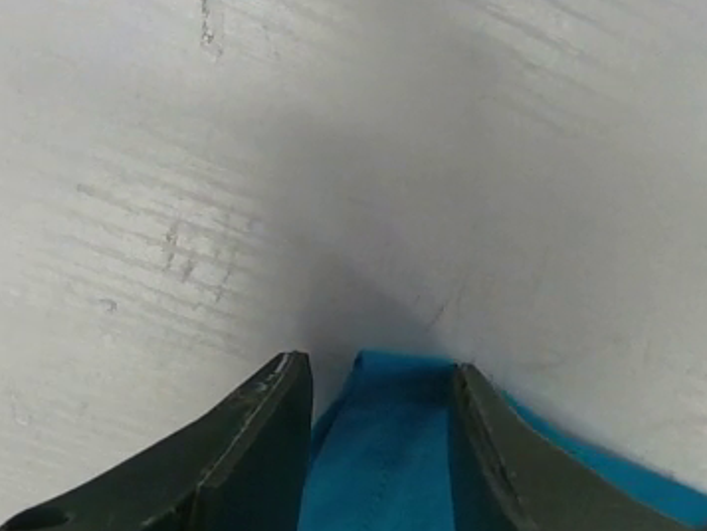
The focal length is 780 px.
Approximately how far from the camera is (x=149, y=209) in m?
0.145

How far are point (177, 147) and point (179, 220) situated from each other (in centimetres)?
1.4

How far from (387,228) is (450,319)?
0.022 m

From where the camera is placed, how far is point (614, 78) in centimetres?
13.2

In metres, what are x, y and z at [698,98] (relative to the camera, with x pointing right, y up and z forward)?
(0.060, 0.029, 0.132)

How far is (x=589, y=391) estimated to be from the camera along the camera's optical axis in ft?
0.509

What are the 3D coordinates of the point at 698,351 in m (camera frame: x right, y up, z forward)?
(0.069, -0.017, 0.151)

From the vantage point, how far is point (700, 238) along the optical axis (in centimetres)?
14.2

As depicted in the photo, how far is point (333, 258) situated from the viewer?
147mm

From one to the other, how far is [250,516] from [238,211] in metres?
0.065

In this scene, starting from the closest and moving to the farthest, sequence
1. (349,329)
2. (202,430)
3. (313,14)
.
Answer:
(202,430)
(313,14)
(349,329)

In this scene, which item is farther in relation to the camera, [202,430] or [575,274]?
[575,274]

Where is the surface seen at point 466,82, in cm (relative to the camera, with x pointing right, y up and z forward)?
(2.0, 3.1, 13.4)

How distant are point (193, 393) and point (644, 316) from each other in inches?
3.59

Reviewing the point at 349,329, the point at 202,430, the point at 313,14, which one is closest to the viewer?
the point at 202,430

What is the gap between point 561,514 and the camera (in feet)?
0.246

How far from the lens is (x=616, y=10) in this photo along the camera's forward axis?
5.04 inches

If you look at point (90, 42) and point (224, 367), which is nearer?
point (90, 42)

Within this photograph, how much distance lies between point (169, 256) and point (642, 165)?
8.9cm

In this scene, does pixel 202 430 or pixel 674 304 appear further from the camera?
pixel 674 304

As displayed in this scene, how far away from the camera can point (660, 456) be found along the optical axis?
0.160 m

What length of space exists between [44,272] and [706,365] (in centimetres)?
13.1

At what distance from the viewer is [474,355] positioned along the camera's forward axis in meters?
0.153
